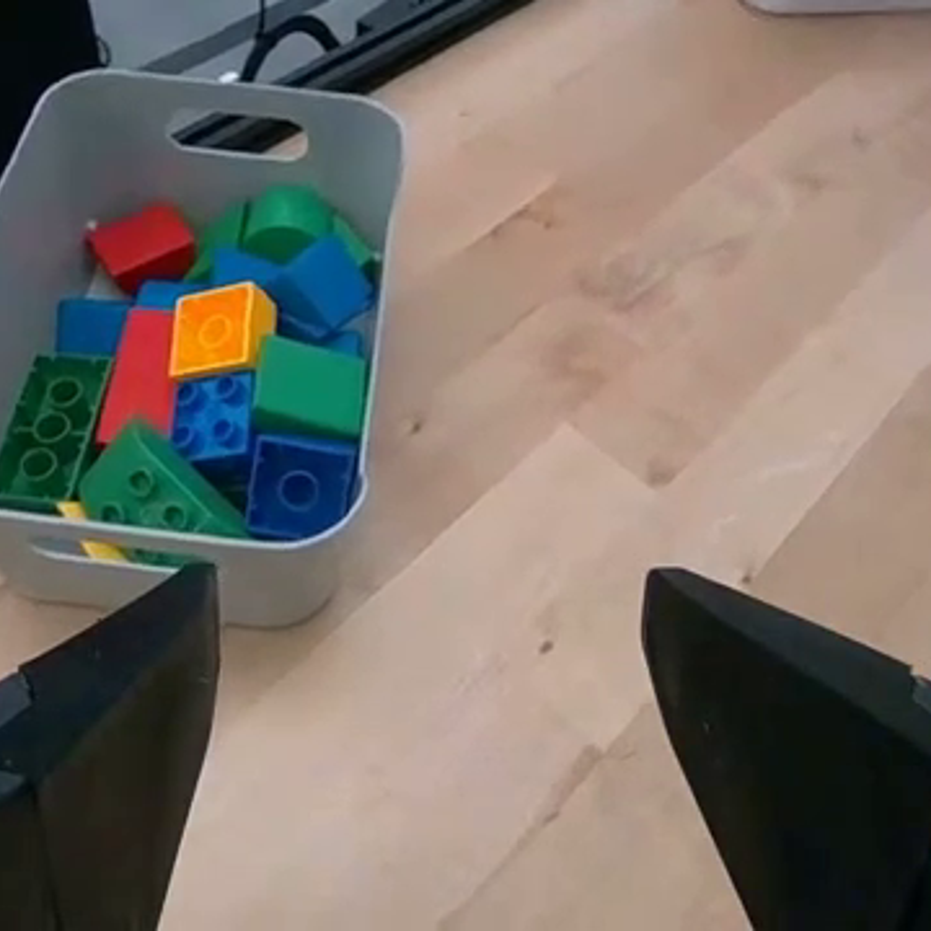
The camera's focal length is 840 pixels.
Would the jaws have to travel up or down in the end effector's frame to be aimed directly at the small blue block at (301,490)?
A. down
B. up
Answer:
A
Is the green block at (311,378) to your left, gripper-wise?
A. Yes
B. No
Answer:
A
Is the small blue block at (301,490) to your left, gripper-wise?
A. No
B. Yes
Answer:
B
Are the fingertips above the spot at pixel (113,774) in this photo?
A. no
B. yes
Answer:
B
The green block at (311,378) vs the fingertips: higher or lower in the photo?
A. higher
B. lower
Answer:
A
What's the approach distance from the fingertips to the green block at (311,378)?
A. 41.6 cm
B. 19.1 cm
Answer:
B
